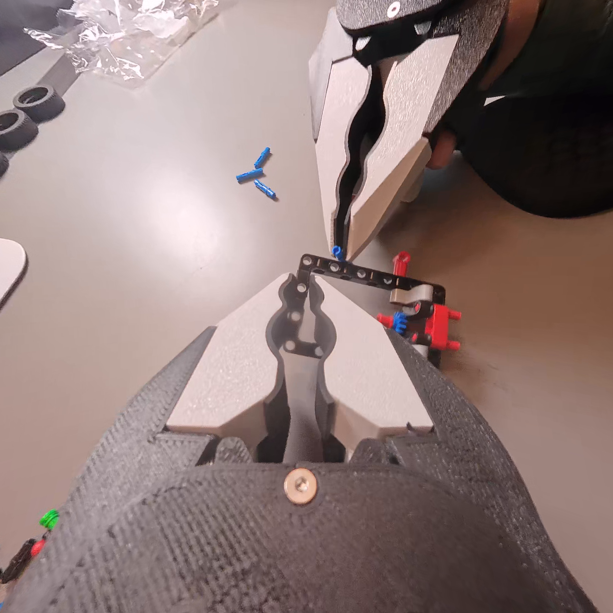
Report the depth value at the grey desk at [155, 259].
1: 20.2 centimeters
2: 10.2 centimeters
3: 5.1 centimeters
4: 40.2 centimeters
Answer: 1: 20.2 centimeters
What's the camera's distance to pixel [90, 264]?
1: 4.2 centimeters
2: 20.2 centimeters
3: 9.3 centimeters
Answer: 2: 20.2 centimeters
What's the camera's distance to pixel [312, 411]?
1: 10.5 centimeters
2: 22.8 centimeters
3: 15.5 centimeters
4: 7.2 centimeters
Answer: 3: 15.5 centimeters
Is pixel [393, 573] further back in the scene than pixel [447, 280]?
1: No
2: Yes
Answer: 1: No
